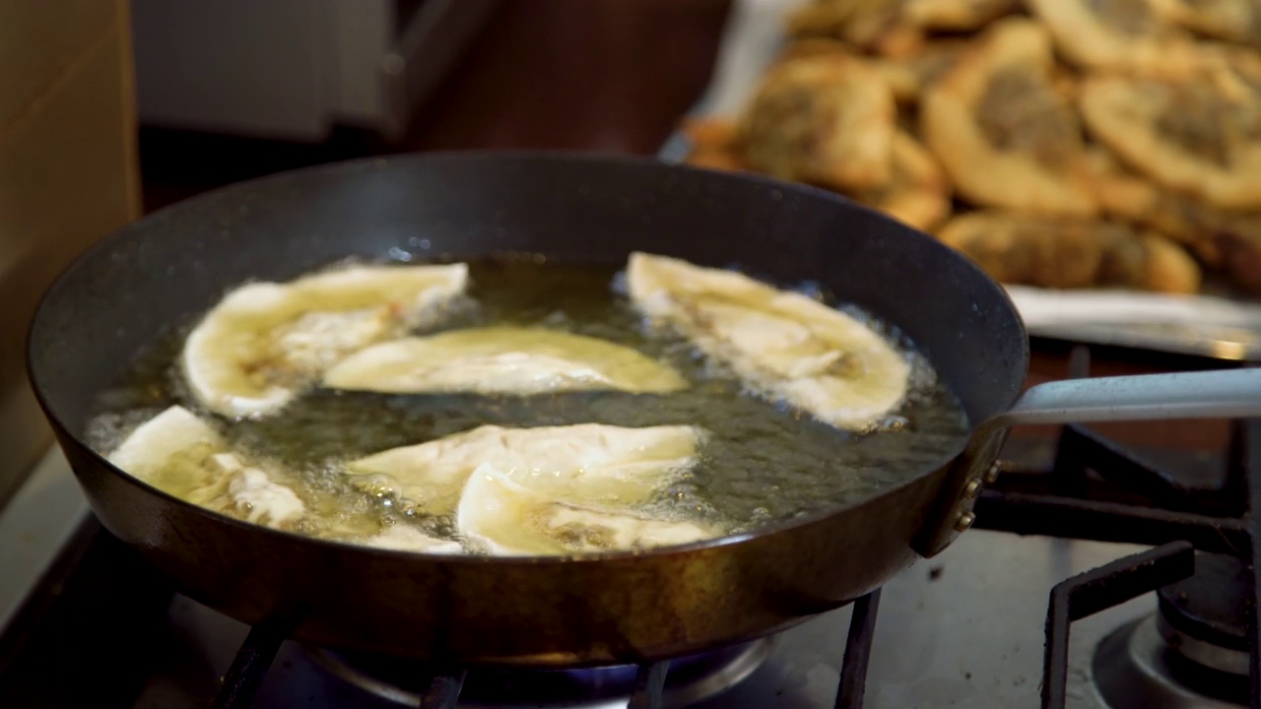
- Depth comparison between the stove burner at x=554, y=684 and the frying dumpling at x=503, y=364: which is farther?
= frying dumpling
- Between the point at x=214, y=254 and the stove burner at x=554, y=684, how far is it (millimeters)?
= 213
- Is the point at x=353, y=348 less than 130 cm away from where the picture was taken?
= Yes.
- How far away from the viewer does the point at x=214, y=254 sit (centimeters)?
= 67.7
